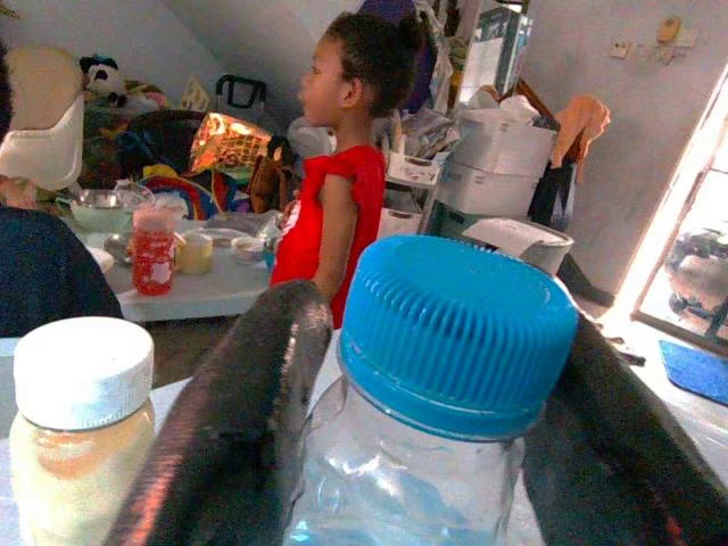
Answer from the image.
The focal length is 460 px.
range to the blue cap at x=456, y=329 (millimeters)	57
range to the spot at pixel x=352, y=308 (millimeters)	69
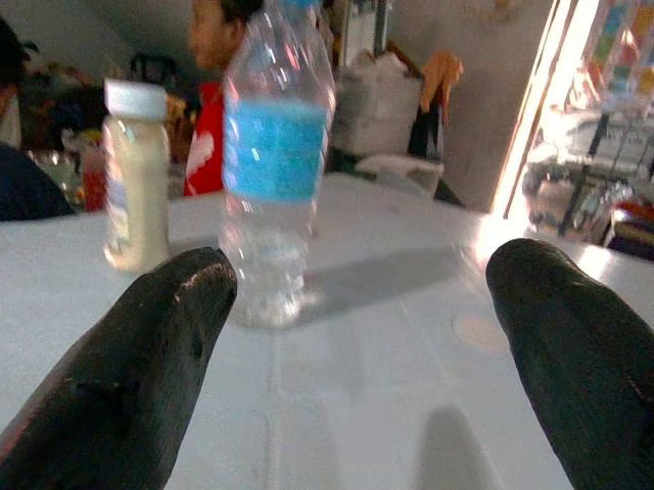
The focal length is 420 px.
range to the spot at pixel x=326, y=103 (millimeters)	227
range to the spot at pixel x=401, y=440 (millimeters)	209
